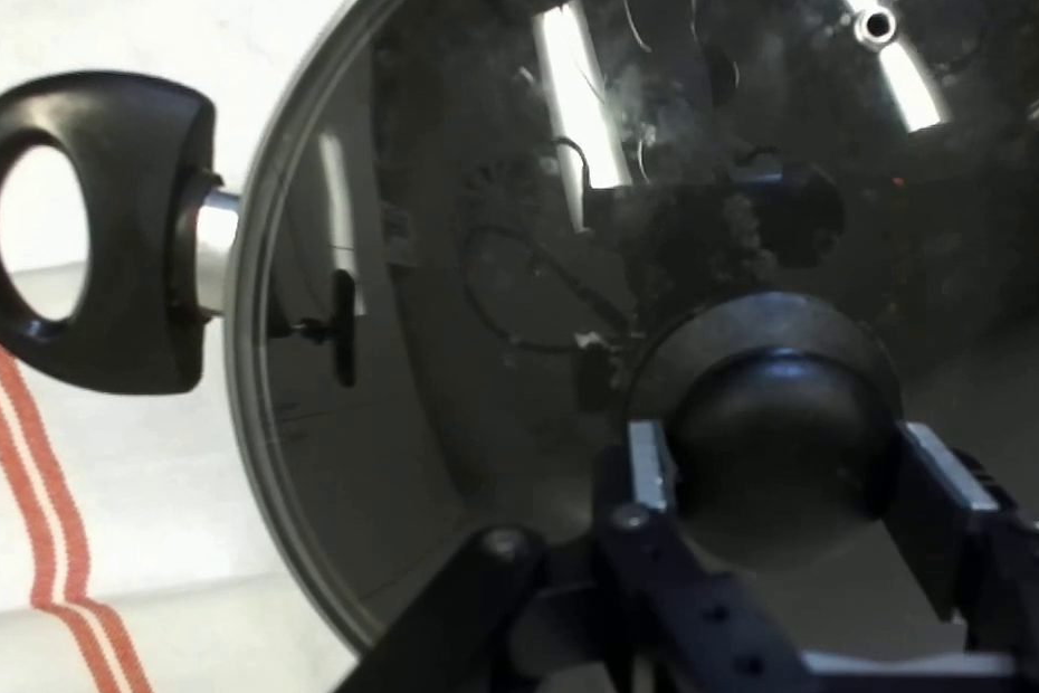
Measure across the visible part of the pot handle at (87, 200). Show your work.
True size ≈ 8.3 cm
Opposite edges: (54, 378), (112, 71)
Apparent size = √((112 - 54)² + (378 - 71)²) = 312 px
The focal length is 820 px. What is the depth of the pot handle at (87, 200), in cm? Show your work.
Distance = focal length · true size / apparent size = 820 · 8.3 / 312 = 21.8 cm
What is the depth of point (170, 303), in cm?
22.8
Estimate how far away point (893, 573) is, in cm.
20.7
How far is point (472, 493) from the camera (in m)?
0.22
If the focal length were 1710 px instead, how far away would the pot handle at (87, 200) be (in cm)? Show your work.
Distance = focal length · true size / apparent size = 1710 · 8.3 / 312 = 45.5 cm
